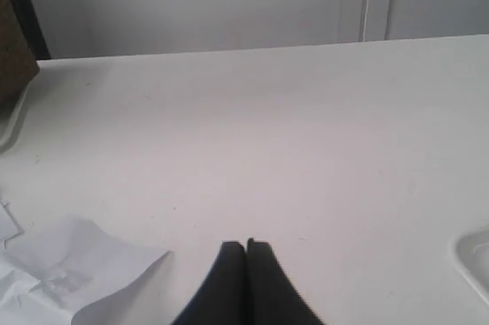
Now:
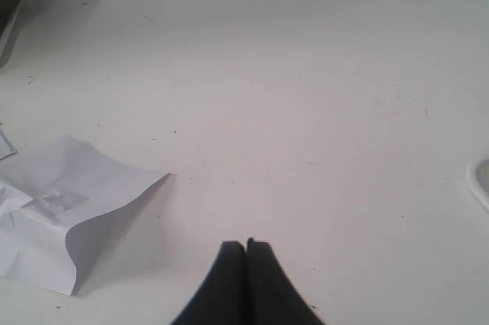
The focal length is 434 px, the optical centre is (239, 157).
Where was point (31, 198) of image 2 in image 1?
[38, 281]
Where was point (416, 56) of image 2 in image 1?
[397, 132]
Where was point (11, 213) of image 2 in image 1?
[19, 296]
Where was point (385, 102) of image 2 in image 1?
[370, 178]
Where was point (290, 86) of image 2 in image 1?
[281, 163]
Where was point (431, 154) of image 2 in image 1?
[413, 229]
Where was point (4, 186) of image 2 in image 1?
[13, 270]
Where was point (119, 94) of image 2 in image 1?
[121, 173]
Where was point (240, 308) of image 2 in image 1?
on the gripper
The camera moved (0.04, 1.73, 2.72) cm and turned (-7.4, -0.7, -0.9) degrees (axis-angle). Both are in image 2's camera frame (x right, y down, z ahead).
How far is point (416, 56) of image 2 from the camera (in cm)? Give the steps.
In image 1: (397, 132)
Lens distortion: small
Without the rotation = (397, 132) rotated by (7.4, 0.7, 0.9) degrees = (406, 77)
Parallax in y = 77 - 56 = 21 px
Pixels from centre = 77 - 157 = -80 px
Depth = (focal length × move down - pixels from centre × move ahead) / parallax = (434 × 1.73 - (-80) × 2.72) / 21 = (750.82 - (-217.6)) / 21 = 968.42 / 21 = 46.1 cm
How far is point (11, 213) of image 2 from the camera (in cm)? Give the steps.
In image 1: (19, 296)
Lens distortion: small
Without the rotation = (19, 296) rotated by (7.4, 0.7, 0.9) degrees = (31, 232)
Parallax in x = 31 - 11 = 20 px
Pixels from centre = 31 - 239 = -208 px
Depth = (focal length × move right - pixels from centre × move ahead) / parallax = (434 × 0.04 - (-208) × 2.72) / 20 = (17.36 - (-565.76)) / 20 = 583.12 / 20 = 29.2 cm
